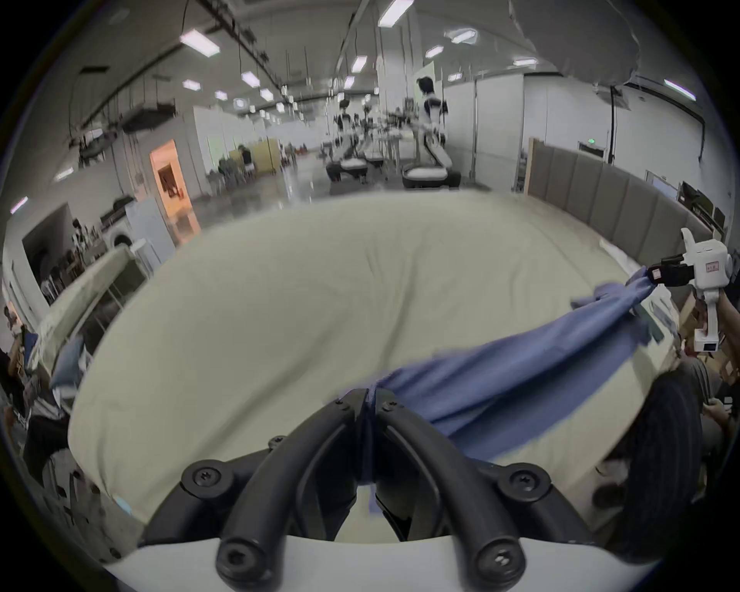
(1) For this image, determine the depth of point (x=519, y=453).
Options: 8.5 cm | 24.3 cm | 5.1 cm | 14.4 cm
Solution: 14.4 cm
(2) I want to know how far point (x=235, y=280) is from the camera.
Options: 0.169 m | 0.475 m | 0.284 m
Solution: 0.475 m
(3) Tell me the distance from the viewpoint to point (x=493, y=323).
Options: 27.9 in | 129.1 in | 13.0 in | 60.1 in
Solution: 13.0 in
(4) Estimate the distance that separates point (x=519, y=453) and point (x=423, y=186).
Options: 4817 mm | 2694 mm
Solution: 2694 mm
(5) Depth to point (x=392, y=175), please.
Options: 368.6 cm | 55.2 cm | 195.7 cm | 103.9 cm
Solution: 368.6 cm
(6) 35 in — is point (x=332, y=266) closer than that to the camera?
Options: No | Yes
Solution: Yes
